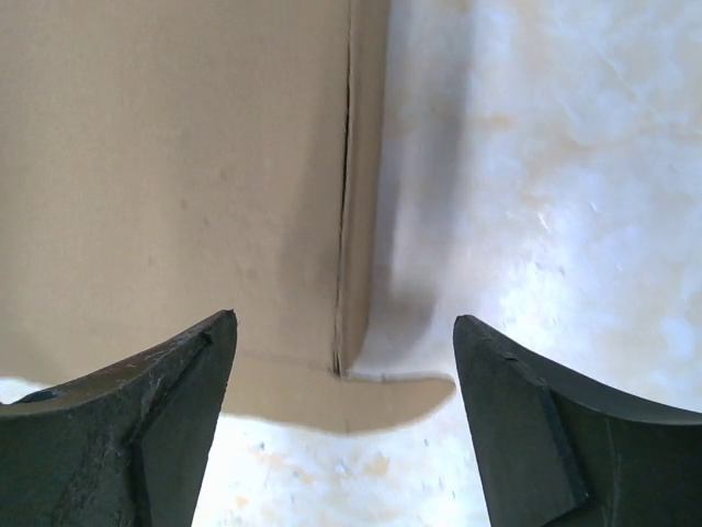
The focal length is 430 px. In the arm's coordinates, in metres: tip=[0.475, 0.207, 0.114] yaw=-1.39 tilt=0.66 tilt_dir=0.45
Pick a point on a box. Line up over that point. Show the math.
Box: pixel (127, 165)
Going straight down, the gripper lands at: (374, 266)
Error right in the image ≈ -0.097 m
Error up in the image ≈ 0.052 m
Image right, in the arm's axes = (cos(yaw), sin(yaw)) = (cos(-1.39), sin(-1.39)) = (0.180, -0.984)
Image up, in the arm's axes = (-sin(yaw), cos(yaw)) = (0.984, 0.180)
Move = error right × image right + error up × image up = -0.097 × (0.180, -0.984) + 0.052 × (0.984, 0.180) = (0.034, 0.105) m
Target = tip + move = (0.475, 0.207) + (0.034, 0.105) = (0.509, 0.312) m
Length of the move = √(0.034² + 0.105²) = 0.110 m
Lined up before moving (within 0.02 m)? 0.110 ≥ 0.02, so no
